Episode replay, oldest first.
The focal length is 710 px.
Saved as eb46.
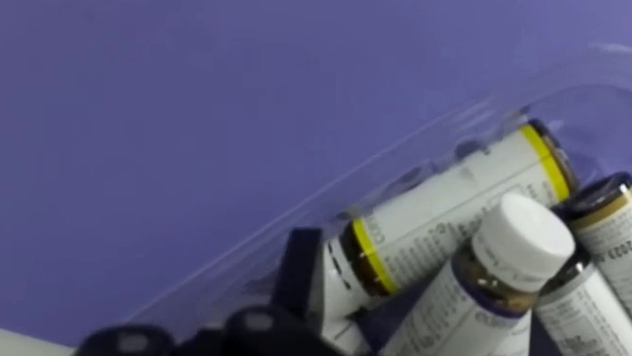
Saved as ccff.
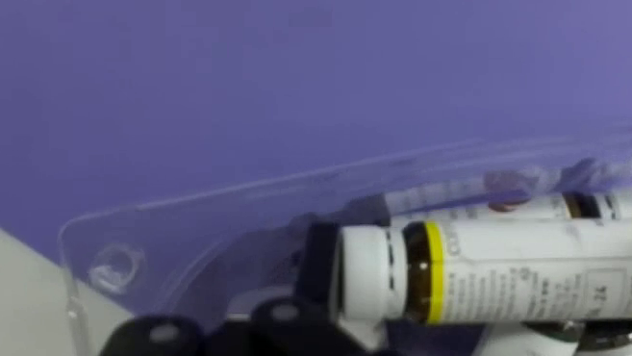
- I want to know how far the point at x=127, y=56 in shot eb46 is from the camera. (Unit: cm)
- Approximately 24.9 cm.
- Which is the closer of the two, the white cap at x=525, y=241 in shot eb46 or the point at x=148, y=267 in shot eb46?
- The white cap at x=525, y=241 in shot eb46.
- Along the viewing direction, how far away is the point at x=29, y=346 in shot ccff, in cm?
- Approximately 24.6 cm.
